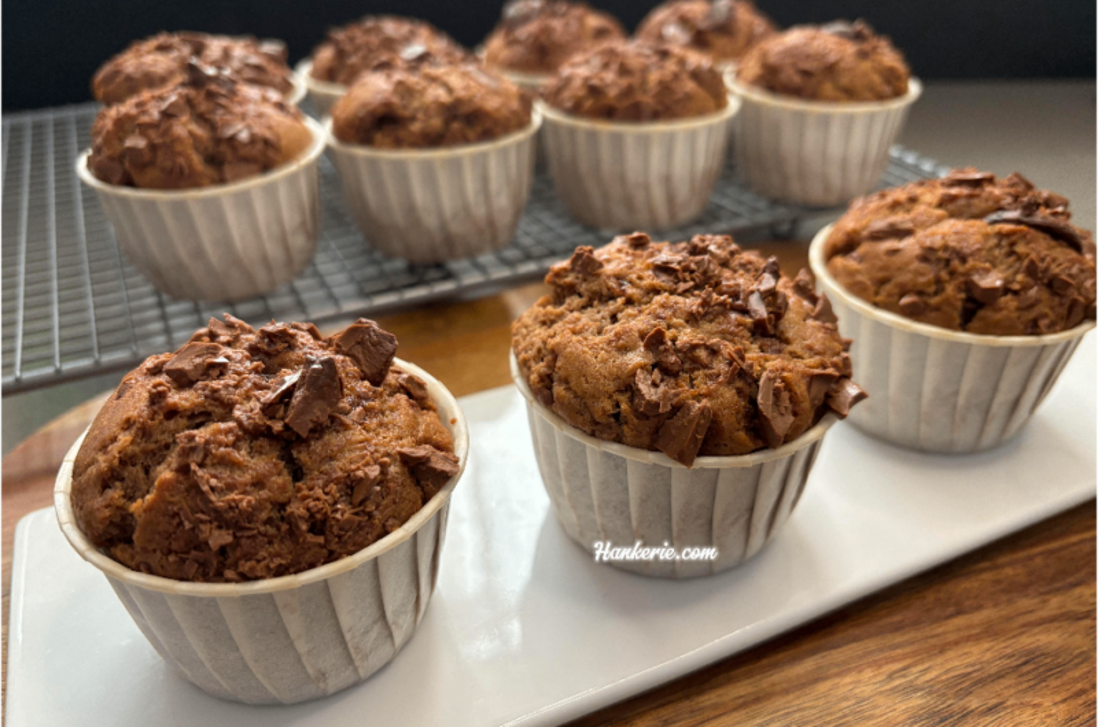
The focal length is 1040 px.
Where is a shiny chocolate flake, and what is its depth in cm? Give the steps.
Location: (314, 395)
Edge pixels: (298, 434), (332, 358)
Size in pixels = √((332 − 298)² + (434 − 358)²) = 83 px
Physical size ≈ 1.3 cm
Depth = focal length × physical size ÷ size in pixels = 1040 × 1.3 ÷ 83 = 16.3 cm
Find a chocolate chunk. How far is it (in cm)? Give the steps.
Location: (1039, 225)
Edge pixels: (987, 216), (1082, 237)
Size in pixels = √((1082 − 987)² + (237 − 216)²) = 97 px
Physical size ≈ 2.1 cm
Depth = focal length × physical size ÷ size in pixels = 1040 × 2.1 ÷ 97 = 22.5 cm
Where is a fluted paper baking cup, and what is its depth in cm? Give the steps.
Location: (288, 611)
Edge pixels: (144, 631), (437, 569)
Size in pixels = √((437 − 144)² + (631 − 569)²) = 299 px
Physical size ≈ 4.8 cm
Depth = focal length × physical size ÷ size in pixels = 1040 × 4.8 ÷ 299 = 16.7 cm
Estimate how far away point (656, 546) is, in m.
0.20
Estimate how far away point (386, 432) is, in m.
0.17
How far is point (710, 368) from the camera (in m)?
0.18
